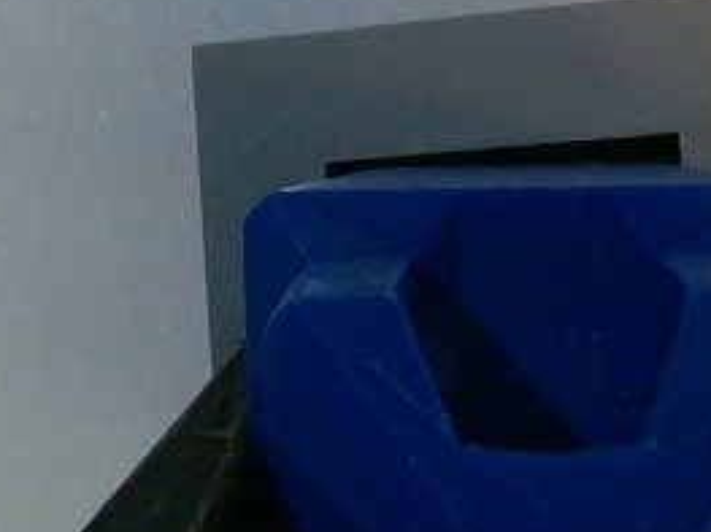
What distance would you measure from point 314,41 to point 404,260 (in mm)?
80

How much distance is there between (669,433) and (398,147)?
90 millimetres

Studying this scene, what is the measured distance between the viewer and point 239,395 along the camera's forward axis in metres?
0.088

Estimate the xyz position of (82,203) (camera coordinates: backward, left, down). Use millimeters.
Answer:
(-254, 63, -15)

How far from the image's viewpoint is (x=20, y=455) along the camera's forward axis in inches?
10.22

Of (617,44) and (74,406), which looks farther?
(74,406)

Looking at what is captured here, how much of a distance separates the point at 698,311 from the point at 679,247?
11 millimetres

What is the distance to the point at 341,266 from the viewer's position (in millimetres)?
84

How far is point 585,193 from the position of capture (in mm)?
84

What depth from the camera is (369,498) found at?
0.234ft

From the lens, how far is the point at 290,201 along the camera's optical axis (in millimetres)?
89

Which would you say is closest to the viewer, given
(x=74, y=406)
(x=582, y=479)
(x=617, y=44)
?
(x=582, y=479)

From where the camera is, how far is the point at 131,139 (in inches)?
9.86

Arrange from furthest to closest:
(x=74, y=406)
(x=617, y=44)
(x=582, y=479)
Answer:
(x=74, y=406) → (x=617, y=44) → (x=582, y=479)

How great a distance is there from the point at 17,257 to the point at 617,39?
164 mm

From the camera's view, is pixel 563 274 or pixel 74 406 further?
pixel 74 406

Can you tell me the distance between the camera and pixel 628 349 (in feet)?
0.277

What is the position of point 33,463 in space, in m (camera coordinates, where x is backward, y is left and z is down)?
(-0.259, 0.073, 0.044)

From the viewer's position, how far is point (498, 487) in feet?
0.222

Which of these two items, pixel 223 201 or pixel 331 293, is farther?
pixel 223 201

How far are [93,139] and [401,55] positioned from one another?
0.120 meters

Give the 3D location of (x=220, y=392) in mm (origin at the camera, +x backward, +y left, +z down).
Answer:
(-90, 11, 10)
